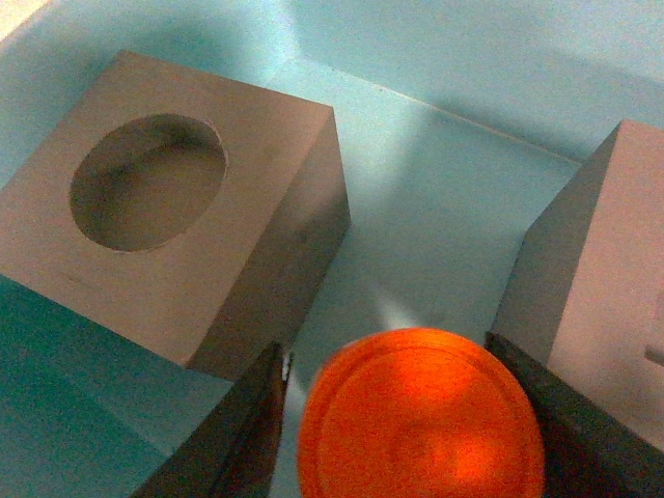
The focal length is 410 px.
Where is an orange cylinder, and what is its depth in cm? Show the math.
Location: (420, 416)
Opposite edges: (304, 412), (534, 412)
Size in pixels = 534 - 304 = 230 px
True size ~ 4.3 cm
Distance = focal length * true size / size in pixels = 410 * 4.3 / 230 = 7.7 cm
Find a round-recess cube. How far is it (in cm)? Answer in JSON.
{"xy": [171, 202], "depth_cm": 13.6}
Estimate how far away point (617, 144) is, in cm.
11.9
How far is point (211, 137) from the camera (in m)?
0.137
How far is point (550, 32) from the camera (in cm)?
16.4
